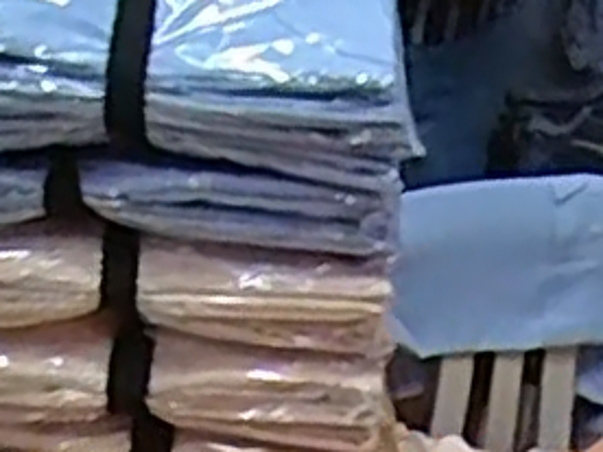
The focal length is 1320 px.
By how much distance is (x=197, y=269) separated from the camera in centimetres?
62.8

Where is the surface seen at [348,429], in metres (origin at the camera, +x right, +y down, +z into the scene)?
(0.023, 0.101, 0.659)

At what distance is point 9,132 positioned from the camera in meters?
0.591

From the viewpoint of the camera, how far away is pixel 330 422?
0.659 meters

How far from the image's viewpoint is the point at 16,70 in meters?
0.574

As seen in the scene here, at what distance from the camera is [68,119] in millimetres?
587

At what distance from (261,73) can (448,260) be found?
1.971 ft

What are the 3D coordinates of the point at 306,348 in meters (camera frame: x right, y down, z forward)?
(0.002, 0.060, 0.646)

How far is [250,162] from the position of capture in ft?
1.977

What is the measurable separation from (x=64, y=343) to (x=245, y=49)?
173 mm

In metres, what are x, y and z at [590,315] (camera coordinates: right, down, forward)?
(0.265, 0.082, 1.232)

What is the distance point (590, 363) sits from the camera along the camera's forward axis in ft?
4.092

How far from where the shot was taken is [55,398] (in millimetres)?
651

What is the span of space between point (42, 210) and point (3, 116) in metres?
0.061

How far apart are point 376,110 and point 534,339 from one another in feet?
2.214

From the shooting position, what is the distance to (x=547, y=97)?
1.857 metres

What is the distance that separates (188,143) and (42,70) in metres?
0.073
